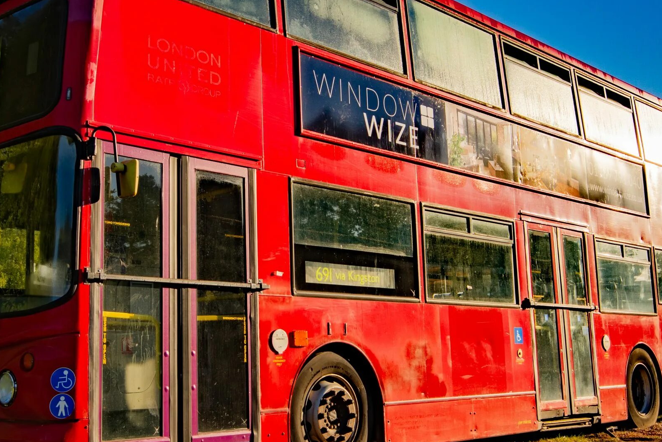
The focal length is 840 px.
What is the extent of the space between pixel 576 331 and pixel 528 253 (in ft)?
4.97

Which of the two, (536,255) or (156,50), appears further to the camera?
(536,255)

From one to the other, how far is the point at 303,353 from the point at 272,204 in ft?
4.36

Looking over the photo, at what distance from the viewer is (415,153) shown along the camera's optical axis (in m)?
9.12

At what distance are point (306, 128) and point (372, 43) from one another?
1.55m

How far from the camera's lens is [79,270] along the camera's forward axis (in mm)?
5628

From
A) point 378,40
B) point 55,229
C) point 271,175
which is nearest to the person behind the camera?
point 55,229

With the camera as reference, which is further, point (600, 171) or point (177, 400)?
point (600, 171)

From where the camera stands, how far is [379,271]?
27.6 ft

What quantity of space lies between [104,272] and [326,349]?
268 centimetres

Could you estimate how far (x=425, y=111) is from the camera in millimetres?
9318

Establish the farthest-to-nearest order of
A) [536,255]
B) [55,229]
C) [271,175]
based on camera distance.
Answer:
[536,255]
[271,175]
[55,229]

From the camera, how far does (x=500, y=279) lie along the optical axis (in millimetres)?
10183

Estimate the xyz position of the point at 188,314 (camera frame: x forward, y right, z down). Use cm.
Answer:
(638, -108, 71)

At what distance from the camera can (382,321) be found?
8.38 metres

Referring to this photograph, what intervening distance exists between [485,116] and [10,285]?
6298mm

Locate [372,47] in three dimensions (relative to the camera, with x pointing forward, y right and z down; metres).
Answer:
(8.81, 0.44, -1.82)

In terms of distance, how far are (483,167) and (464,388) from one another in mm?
2581

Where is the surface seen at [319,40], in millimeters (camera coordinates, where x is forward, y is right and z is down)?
(8174, -109, -1765)

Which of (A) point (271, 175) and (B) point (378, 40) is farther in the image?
(B) point (378, 40)

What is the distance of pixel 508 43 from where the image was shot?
1119cm

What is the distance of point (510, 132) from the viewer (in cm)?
1071

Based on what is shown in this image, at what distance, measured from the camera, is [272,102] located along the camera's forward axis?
24.8 feet
